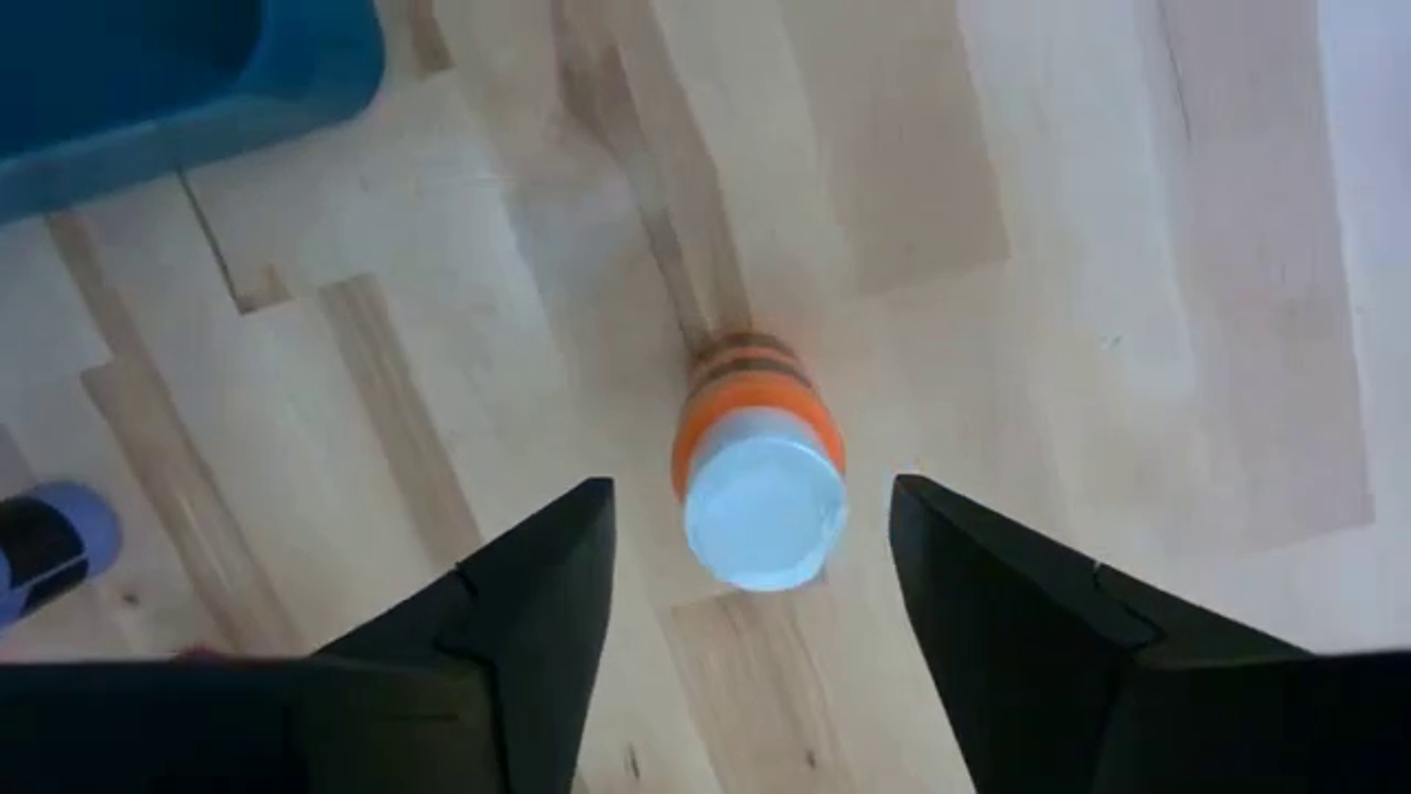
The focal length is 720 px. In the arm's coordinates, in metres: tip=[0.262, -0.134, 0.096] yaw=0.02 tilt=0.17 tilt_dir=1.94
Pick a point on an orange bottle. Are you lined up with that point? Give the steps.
Orange bottle: at (757, 462)
Spot straight below the gripper: (768, 499)
Gap right in the image ≈ -0.002 m
Gap up in the image ≈ 0.006 m
Image right, in the arm's axes = (cos(yaw), sin(yaw)) = (cos(0.02), sin(0.02)) = (1.000, 0.020)
Image up, in the arm's axes = (-sin(yaw), cos(yaw)) = (-0.020, 1.000)
Move = gap right × image right + gap up × image up = -0.002 × (1.000, 0.020) + 0.006 × (-0.020, 1.000) = (-0.002, 0.006) m
Goal = tip + move = (0.262, -0.134) + (-0.002, 0.006) = (0.260, -0.128) m
Length of the move = √((-0.002)² + 0.006²) = 0.006 m
Lined up (within 0.02 m)? 0.006 < 0.02, so yes
